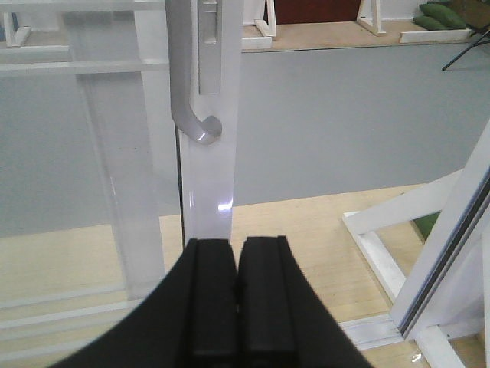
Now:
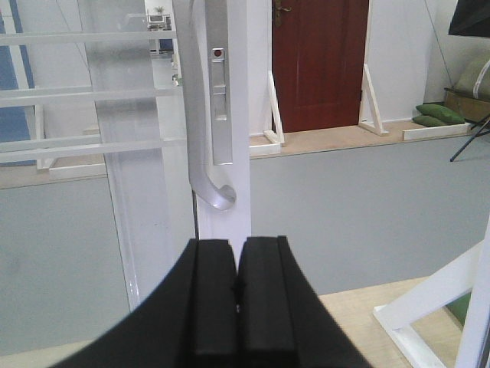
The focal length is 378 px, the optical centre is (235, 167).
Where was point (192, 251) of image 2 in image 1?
on the gripper
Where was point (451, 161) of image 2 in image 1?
[443, 70]
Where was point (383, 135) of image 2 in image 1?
[380, 35]
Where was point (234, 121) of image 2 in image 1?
[225, 46]
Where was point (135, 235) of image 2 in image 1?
[113, 160]
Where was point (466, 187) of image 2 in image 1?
[453, 99]
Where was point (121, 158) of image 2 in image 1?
[95, 80]
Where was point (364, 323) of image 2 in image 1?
[333, 227]
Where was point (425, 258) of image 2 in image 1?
[399, 169]
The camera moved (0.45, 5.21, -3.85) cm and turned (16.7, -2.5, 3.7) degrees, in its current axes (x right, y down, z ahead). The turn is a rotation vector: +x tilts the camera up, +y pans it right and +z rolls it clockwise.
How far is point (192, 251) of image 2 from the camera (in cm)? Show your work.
In image 1: it moves with the camera, so can't triangulate
Depth ≈ 10.6 cm
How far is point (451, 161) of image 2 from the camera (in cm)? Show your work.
In image 1: (443, 70)
Lens distortion: small
With the camera's turn undone = (443, 70) rotated by (-16.7, 2.5, -3.7) degrees = (454, 168)
Shift in y = 168 - 161 = 7 px, too small to triangulate
Depth ≈ 265.2 cm
